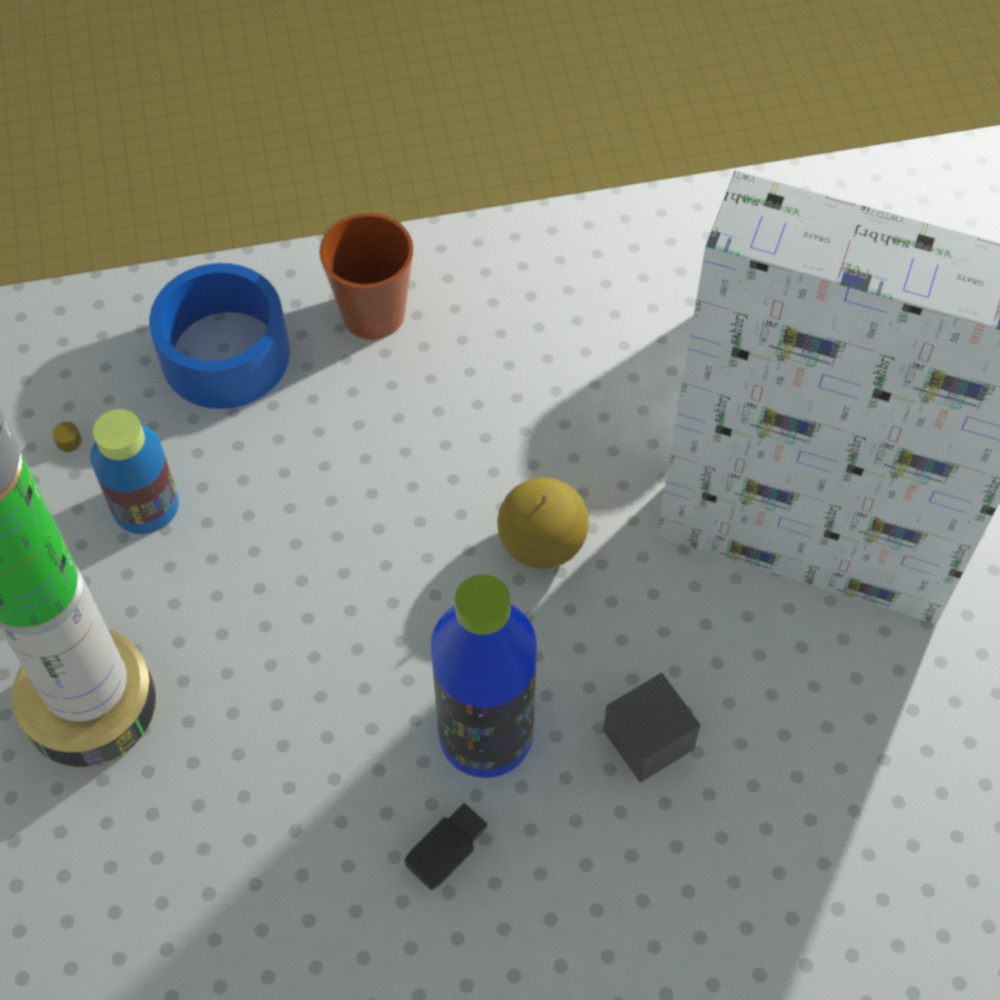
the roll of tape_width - 9 centimetres.
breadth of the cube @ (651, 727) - 5 centimetres.
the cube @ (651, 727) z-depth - 102 centimetres.
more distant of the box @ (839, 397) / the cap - The cap.
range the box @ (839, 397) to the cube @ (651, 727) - 24 centimetres.
